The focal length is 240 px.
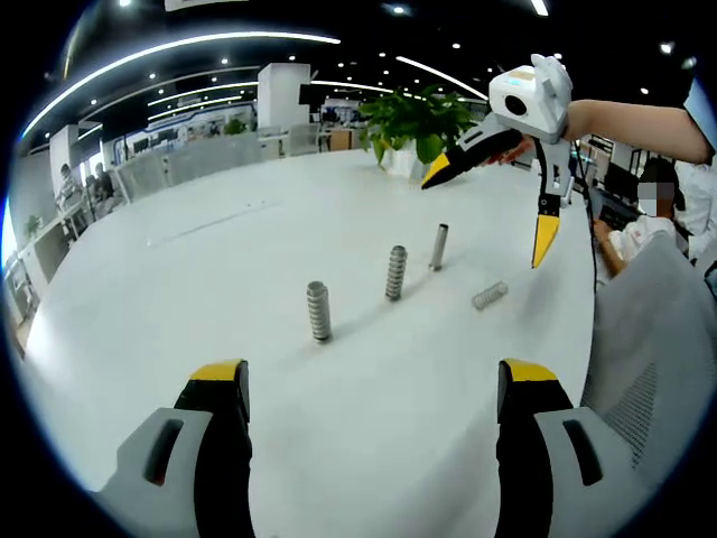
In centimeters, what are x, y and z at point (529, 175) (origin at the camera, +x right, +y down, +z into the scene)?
(103.1, -55.1, 118.6)

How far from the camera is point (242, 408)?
7.1 cm

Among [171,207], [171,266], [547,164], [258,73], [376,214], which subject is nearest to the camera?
[547,164]

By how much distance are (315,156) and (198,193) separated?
24.36 inches

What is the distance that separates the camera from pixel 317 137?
307.2 centimetres

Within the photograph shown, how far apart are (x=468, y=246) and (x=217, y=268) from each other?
0.371 meters

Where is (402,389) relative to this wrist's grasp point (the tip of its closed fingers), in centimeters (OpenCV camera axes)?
(2.3, 3.8, 4.5)

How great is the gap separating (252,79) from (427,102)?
19.519 ft

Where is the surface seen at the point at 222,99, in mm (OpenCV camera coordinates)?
(-3481, -3894, 3878)

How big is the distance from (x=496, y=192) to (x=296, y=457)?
0.804 meters

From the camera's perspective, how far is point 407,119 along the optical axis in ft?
1.839

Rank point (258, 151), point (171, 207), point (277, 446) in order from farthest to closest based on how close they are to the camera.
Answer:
point (258, 151), point (171, 207), point (277, 446)

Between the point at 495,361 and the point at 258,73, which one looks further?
the point at 258,73

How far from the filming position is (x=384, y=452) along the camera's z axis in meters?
0.118

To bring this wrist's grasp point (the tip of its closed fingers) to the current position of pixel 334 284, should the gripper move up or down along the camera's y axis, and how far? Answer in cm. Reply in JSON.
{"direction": "up", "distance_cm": 3.4}

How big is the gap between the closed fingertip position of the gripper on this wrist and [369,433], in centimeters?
5.9

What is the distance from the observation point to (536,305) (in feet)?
0.770

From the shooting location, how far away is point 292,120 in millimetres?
4239

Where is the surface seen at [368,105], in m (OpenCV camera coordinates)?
(0.001, -0.527, 0.679)

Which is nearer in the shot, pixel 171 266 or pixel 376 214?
pixel 171 266

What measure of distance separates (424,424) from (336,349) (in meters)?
0.095

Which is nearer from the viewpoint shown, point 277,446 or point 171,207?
point 277,446

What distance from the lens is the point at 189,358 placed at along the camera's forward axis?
161 mm

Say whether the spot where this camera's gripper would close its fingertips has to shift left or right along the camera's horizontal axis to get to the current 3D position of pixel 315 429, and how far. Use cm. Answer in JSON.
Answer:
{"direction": "left", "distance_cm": 3.9}

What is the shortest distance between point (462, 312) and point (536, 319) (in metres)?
0.095

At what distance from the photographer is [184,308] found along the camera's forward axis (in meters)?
0.210

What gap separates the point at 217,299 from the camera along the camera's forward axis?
0.749 feet
